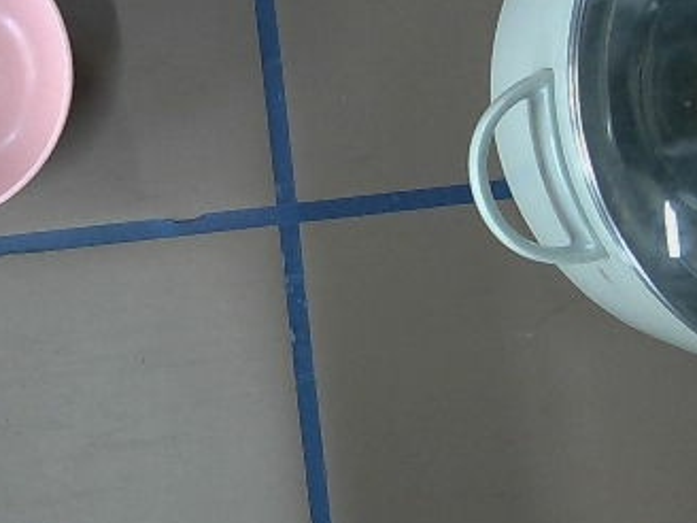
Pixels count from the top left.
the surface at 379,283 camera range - 48.6 cm
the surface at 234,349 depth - 48.5 cm
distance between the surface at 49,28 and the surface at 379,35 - 15.5 cm
